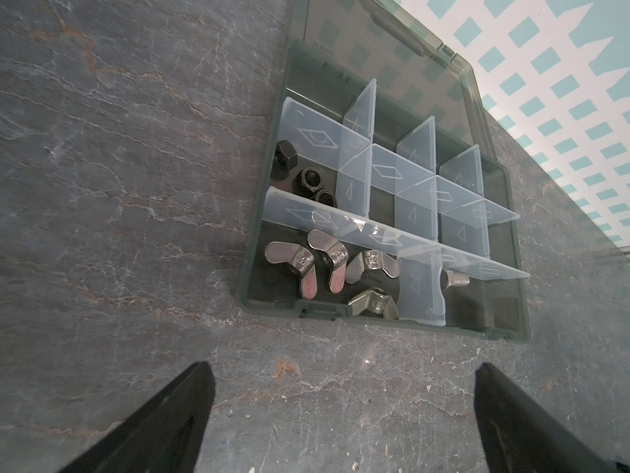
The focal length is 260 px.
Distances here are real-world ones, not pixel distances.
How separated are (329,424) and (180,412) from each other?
0.494ft

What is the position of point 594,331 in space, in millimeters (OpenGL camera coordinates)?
(500, -160, -428)

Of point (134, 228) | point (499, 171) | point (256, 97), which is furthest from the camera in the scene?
point (499, 171)

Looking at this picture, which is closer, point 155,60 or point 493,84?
point 155,60

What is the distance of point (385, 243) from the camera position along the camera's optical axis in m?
0.226

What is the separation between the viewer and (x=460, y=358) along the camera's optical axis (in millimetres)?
276

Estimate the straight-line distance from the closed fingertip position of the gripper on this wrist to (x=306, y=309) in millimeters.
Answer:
75

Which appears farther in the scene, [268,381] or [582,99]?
[582,99]

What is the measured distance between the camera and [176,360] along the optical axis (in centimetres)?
17.5

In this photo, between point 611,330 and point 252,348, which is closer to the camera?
point 252,348

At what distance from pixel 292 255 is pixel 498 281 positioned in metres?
0.257

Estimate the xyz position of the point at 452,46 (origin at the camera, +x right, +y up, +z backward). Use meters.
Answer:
(0.226, 0.291, -0.404)

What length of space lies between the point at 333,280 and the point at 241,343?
0.081 m

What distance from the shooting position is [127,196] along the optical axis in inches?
7.23

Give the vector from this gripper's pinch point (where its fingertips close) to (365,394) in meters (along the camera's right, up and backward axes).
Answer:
(0.035, -0.076, -0.127)

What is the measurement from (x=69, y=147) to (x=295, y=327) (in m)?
0.183

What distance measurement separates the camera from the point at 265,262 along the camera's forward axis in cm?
20.7

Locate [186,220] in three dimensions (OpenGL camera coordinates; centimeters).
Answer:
(-8.9, 1.1, -19.4)

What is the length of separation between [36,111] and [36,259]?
0.277 feet

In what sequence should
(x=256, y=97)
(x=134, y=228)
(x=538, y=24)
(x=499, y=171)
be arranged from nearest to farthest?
1. (x=134, y=228)
2. (x=256, y=97)
3. (x=499, y=171)
4. (x=538, y=24)

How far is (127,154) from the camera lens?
18.9 centimetres

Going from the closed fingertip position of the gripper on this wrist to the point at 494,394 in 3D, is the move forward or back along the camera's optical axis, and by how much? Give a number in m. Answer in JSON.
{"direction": "back", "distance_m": 0.020}

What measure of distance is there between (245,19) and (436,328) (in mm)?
313

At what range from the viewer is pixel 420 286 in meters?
0.225

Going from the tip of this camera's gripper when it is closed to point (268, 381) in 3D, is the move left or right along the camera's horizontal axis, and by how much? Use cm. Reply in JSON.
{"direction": "left", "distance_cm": 4.0}

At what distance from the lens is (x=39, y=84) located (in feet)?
0.583

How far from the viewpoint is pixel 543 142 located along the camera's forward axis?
48.0cm
